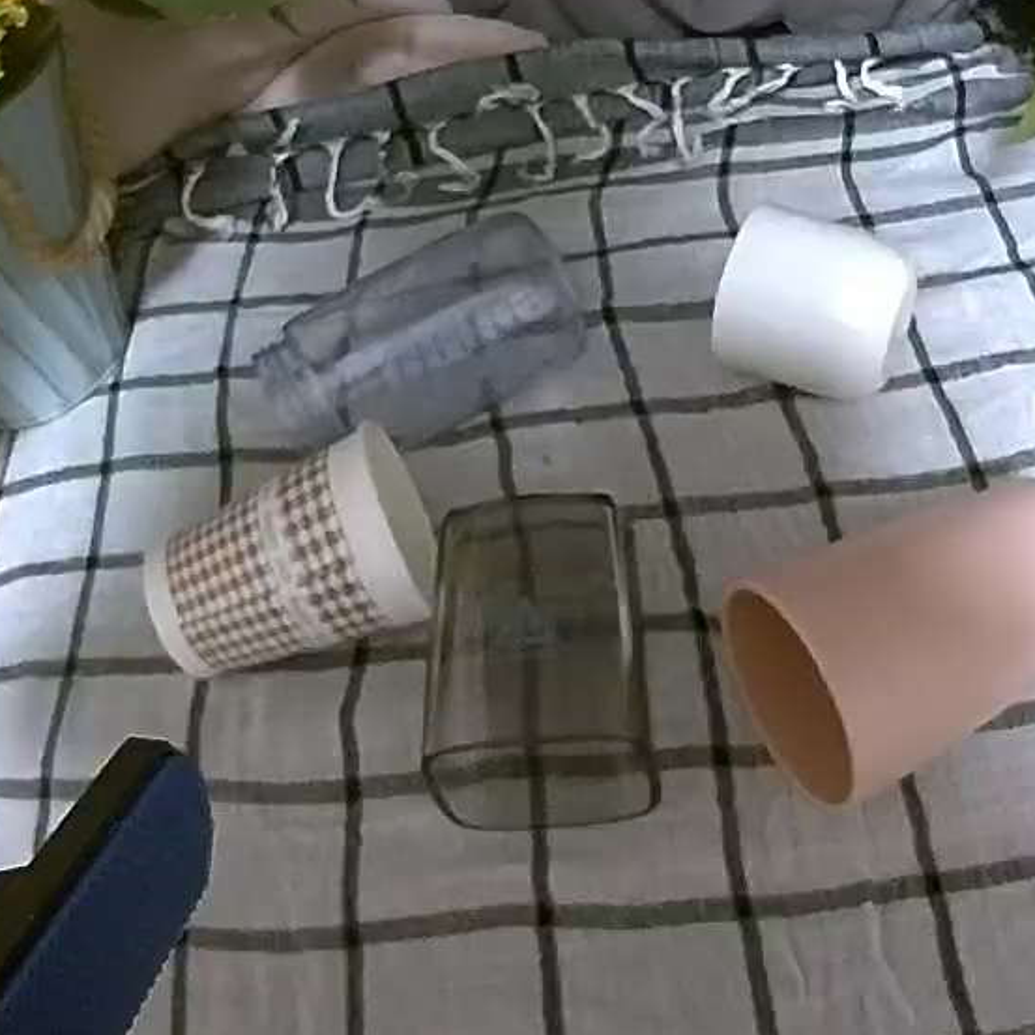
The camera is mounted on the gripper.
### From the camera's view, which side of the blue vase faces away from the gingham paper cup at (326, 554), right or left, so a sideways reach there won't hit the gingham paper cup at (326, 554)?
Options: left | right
left

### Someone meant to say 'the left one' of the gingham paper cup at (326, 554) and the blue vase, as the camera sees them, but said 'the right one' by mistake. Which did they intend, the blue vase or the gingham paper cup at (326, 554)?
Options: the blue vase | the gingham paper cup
the blue vase

